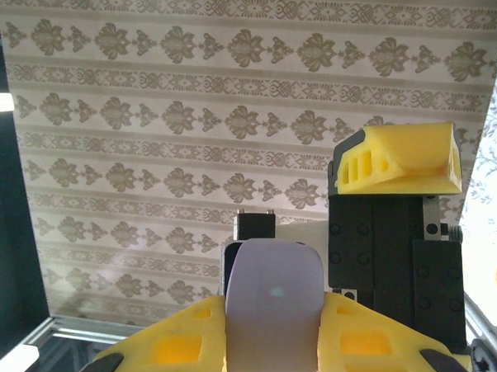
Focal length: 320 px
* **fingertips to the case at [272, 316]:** 16 millimetres
